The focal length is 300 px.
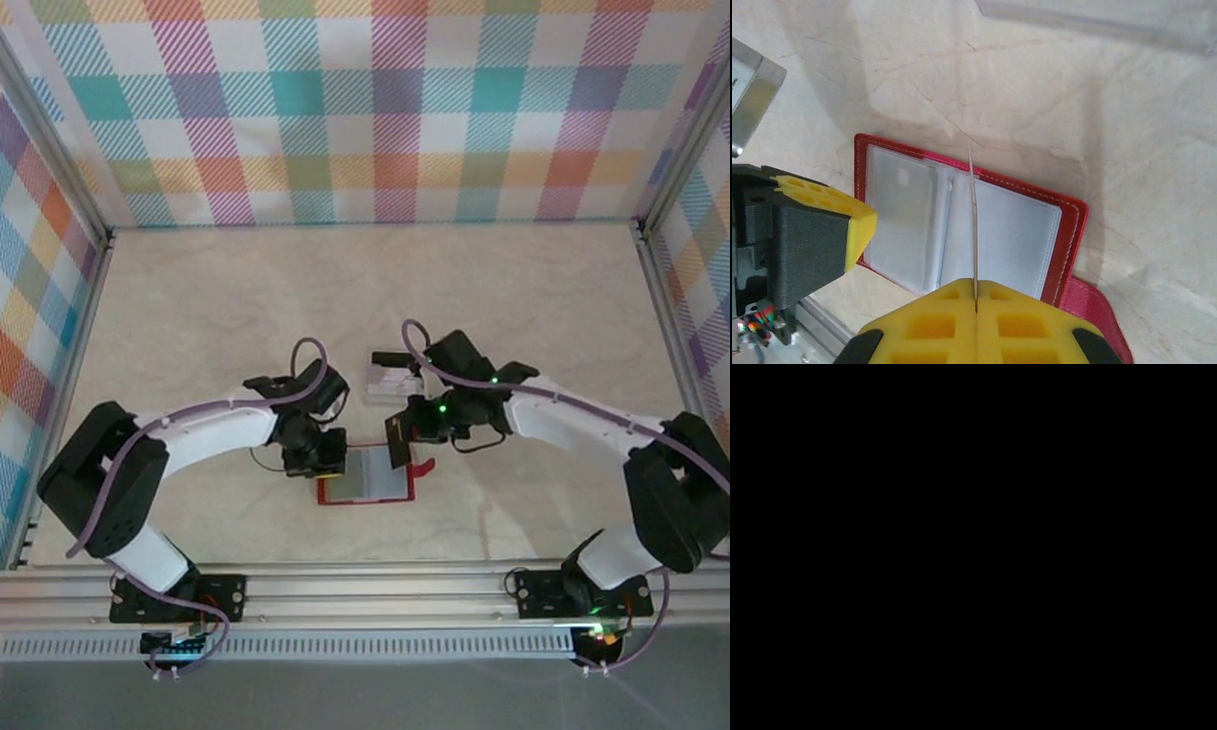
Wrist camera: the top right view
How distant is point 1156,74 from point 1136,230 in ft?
0.21

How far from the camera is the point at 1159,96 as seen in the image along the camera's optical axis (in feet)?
0.39

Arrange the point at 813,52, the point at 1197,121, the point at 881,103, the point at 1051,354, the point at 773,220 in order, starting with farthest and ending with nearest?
the point at 813,52, the point at 881,103, the point at 773,220, the point at 1197,121, the point at 1051,354

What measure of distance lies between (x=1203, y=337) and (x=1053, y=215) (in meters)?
0.08

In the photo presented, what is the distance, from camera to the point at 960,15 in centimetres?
15.7

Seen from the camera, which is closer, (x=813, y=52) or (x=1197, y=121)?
(x=1197, y=121)

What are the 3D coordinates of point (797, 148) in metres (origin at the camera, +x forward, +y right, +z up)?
(0.266, -0.158, 0.030)

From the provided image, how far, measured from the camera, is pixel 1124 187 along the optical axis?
132 millimetres

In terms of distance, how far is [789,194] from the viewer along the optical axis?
0.508 ft

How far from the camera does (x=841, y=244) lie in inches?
6.47

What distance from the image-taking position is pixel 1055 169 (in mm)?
147

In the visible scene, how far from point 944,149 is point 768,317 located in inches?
13.66

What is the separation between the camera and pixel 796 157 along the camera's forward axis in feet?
0.89

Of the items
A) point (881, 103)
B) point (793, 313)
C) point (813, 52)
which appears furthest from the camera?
point (793, 313)

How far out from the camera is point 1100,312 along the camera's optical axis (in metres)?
0.14

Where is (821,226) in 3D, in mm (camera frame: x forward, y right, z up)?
(154, -78, -23)

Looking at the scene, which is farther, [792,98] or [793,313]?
[793,313]

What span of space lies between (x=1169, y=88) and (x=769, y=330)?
1.546ft

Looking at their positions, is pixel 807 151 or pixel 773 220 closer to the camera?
pixel 773 220

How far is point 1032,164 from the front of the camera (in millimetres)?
153

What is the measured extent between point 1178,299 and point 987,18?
156 mm

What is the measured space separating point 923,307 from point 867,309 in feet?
0.72

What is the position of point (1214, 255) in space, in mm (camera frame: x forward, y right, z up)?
(120, 95, -29)
